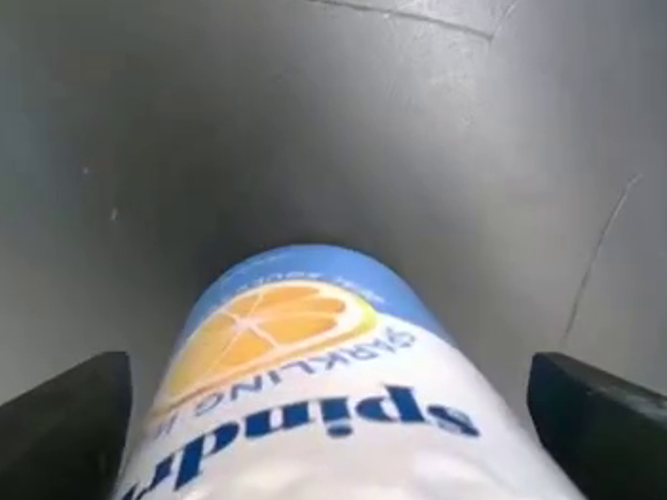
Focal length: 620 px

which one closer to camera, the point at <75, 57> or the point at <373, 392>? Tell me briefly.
Closer: the point at <373, 392>
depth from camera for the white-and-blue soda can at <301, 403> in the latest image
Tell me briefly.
Estimated at 0.072 m.
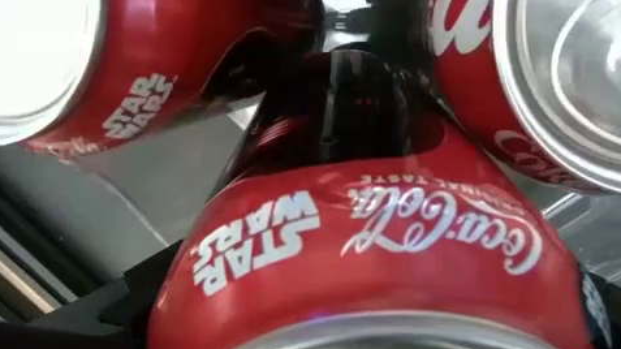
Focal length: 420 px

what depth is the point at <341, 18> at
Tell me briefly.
Maybe 0.179 m.
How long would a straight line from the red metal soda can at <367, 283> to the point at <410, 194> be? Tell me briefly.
approx 0.016 m
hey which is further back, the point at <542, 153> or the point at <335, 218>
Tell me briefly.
The point at <542, 153> is farther.
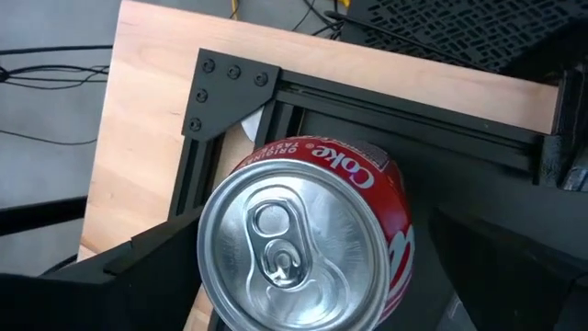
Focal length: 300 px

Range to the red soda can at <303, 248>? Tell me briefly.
Maybe 0.078 m.
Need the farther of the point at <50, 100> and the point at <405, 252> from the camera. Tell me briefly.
the point at <50, 100>
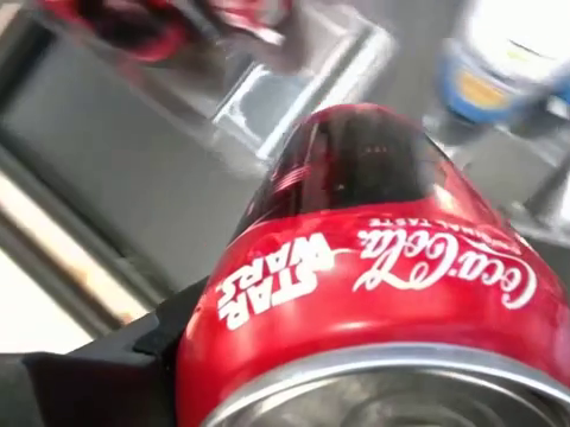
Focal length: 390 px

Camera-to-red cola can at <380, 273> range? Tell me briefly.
Close to 0.055 m.
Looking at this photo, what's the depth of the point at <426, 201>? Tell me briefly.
About 0.066 m.
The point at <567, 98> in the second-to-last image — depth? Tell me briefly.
Close to 0.139 m.
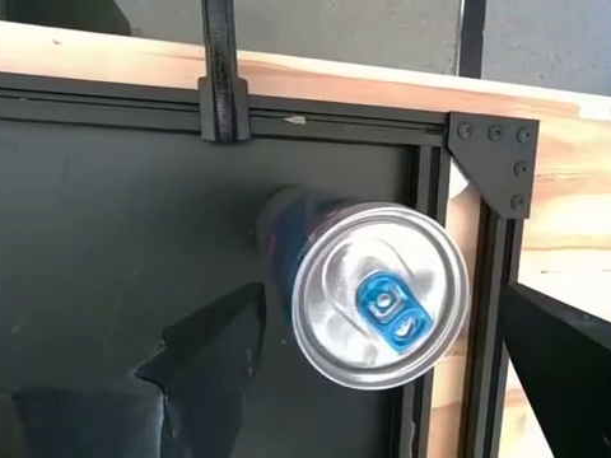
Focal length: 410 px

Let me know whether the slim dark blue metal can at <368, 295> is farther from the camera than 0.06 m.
yes
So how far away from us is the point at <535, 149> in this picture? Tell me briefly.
Close to 0.234 m.
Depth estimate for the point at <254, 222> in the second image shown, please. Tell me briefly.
About 0.065 m.
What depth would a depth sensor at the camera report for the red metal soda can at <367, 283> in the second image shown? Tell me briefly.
About 0.055 m.
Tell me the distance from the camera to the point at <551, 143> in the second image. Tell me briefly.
0.077 m, roughly.
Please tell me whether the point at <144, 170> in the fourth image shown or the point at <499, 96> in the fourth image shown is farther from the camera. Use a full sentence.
The point at <144, 170> in the fourth image shown is further away.
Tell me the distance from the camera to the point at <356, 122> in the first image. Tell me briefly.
It's roughly 0.156 m from the lens.
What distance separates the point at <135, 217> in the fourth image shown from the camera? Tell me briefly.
It's roughly 0.353 m from the lens.
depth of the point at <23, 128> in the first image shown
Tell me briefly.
Maybe 0.147 m.
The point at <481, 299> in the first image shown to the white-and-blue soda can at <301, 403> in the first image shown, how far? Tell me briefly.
I'd say 0.105 m.
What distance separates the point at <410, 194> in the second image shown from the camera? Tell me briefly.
0.064 m or so.
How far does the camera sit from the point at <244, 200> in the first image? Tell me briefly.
I'd estimate 0.156 m.
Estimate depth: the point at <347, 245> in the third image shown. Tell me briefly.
That's 0.077 m.
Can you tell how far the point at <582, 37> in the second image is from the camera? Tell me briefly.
0.067 m from the camera.
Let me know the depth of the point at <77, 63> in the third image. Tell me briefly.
I'd estimate 1.359 m.
